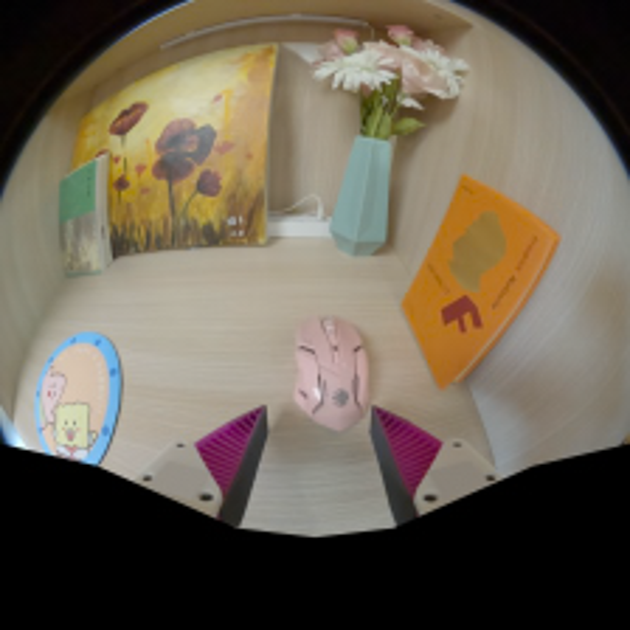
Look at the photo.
Of the small pink mouse @ [330, 383] and the light blue vase, the more remote from the camera is the light blue vase.
The breadth of the small pink mouse @ [330, 383] is about 57 mm.
The distance between the lens and the flower painting @ [187, 142] is 281 mm.
